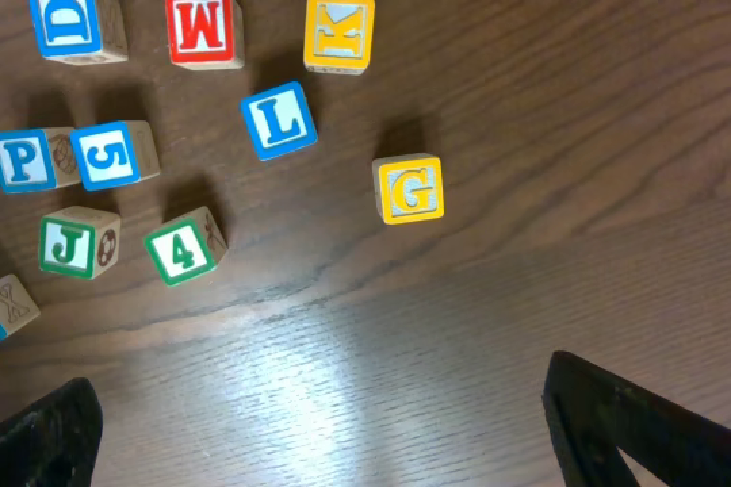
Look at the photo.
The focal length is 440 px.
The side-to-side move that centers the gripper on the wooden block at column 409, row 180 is 4.9 cm right.
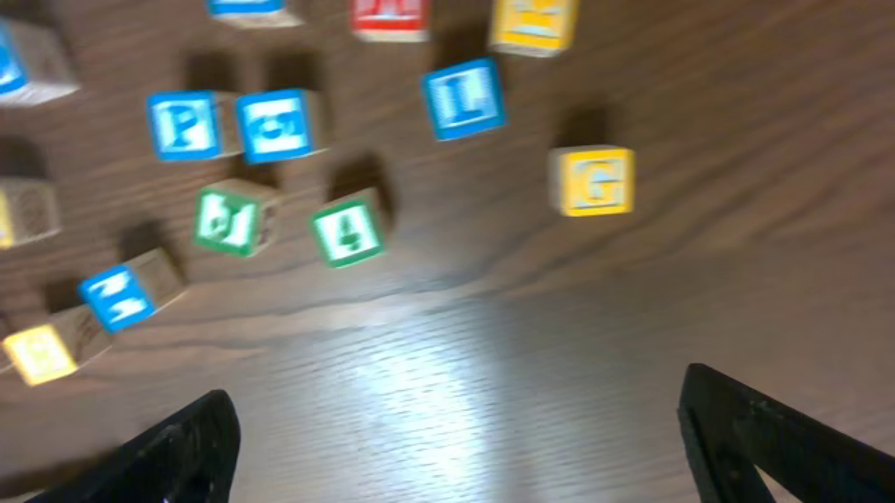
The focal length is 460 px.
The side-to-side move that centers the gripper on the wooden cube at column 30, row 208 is 21.9 cm left.
